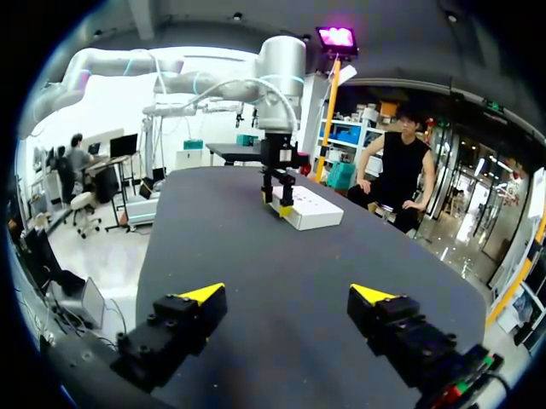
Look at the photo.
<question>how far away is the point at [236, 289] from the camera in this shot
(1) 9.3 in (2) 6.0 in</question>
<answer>1</answer>
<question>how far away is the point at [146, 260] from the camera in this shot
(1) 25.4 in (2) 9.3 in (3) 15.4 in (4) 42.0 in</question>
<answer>2</answer>
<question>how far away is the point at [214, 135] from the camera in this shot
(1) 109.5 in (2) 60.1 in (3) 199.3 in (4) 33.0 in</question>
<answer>1</answer>
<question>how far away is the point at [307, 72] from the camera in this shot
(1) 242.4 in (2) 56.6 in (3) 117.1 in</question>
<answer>3</answer>
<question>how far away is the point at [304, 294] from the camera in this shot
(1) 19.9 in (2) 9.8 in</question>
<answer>2</answer>
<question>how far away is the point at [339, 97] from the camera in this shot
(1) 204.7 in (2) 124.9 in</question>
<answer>2</answer>
